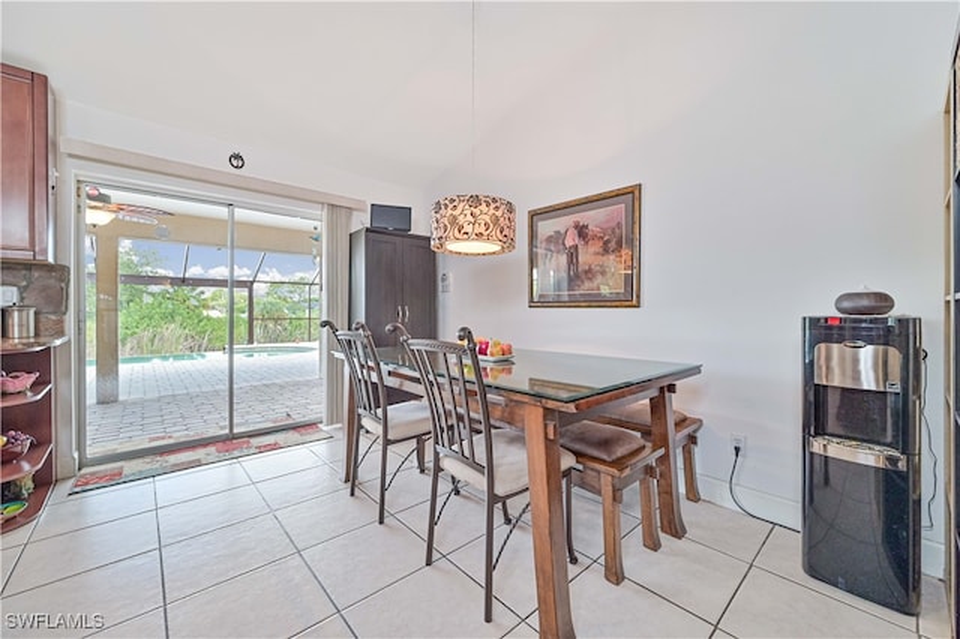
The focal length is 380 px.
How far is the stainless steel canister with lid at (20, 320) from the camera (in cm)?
220.5
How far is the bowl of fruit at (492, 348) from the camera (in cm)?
226.2
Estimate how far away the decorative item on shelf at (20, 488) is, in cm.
218.6
